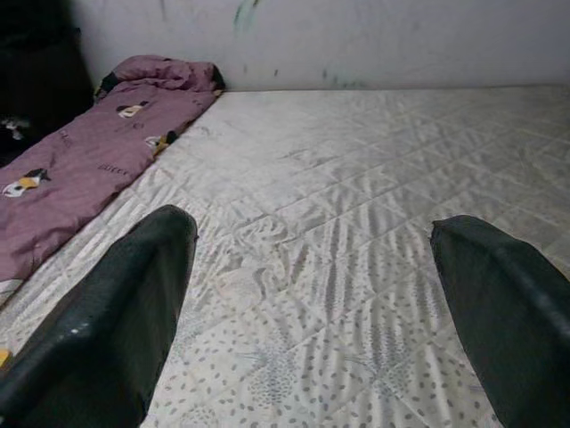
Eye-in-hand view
Along the camera's viewing axis, the surface at x=331, y=101 is 124 cm out.
The surface at x=191, y=107 is at a depth of 121 cm.
The distance from the camera to the surface at x=318, y=335 is 51 cm.
